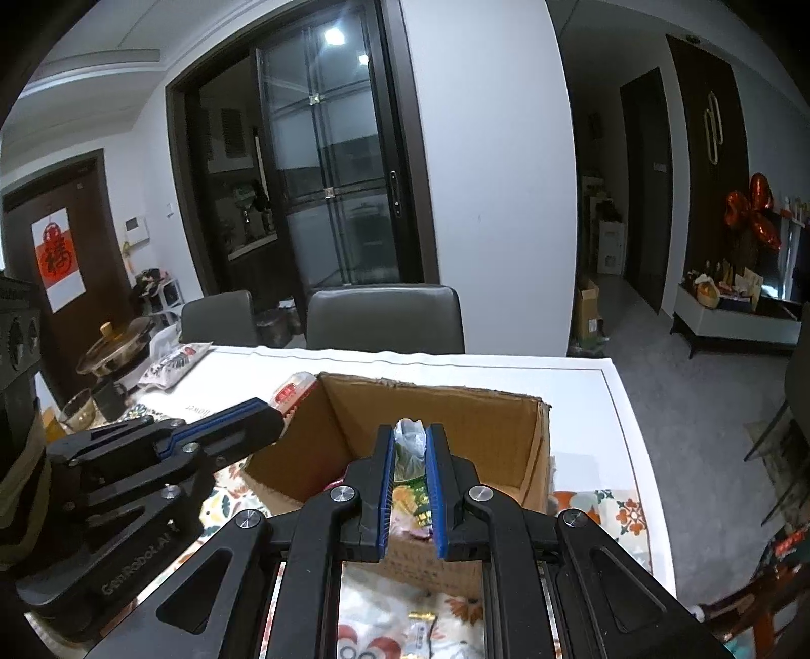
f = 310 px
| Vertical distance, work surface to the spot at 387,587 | 0 in |
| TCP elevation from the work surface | 9 in |
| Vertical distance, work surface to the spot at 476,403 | 6 in |
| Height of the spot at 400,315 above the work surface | 2 in |
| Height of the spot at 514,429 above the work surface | 4 in |
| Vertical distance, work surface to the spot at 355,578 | 0 in |
